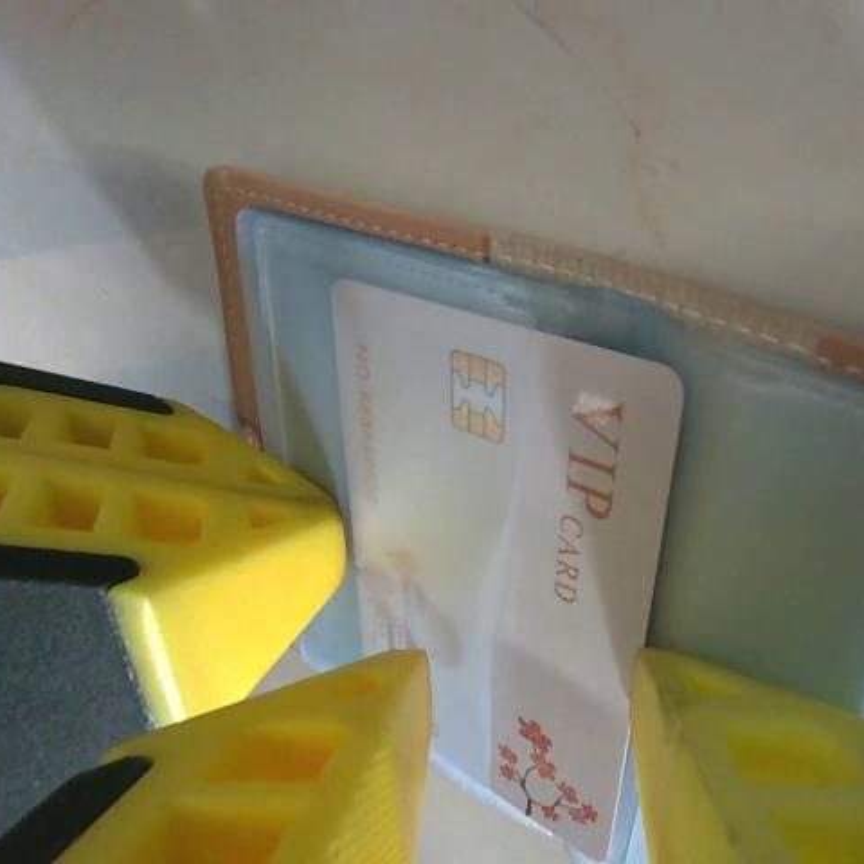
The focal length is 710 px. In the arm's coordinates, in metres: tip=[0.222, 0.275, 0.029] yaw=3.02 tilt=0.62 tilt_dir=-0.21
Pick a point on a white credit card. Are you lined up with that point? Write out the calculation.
White credit card: pixel (490, 522)
Spot straight below the gripper: (567, 649)
Gap right in the image: about -0.014 m
Gap up in the image: about 0.016 m
Image right, in the arm's axes = (cos(yaw), sin(yaw)) = (cos(3.02), sin(3.02)) = (-0.993, 0.121)
Image up, in the arm's axes = (-sin(yaw), cos(yaw)) = (-0.121, -0.993)
Move = gap right * image right + gap up * image up = -0.014 * (-0.993, 0.121) + 0.016 * (-0.121, -0.993) = (0.012, -0.018) m
New position = tip + move = (0.222, 0.275) + (0.012, -0.018) = (0.234, 0.257) m
Distance to move = sqrt(0.012^2 + (-0.018)^2) = 0.022 m
Lined up (within 0.02 m)? 0.022 >= 0.02, so no
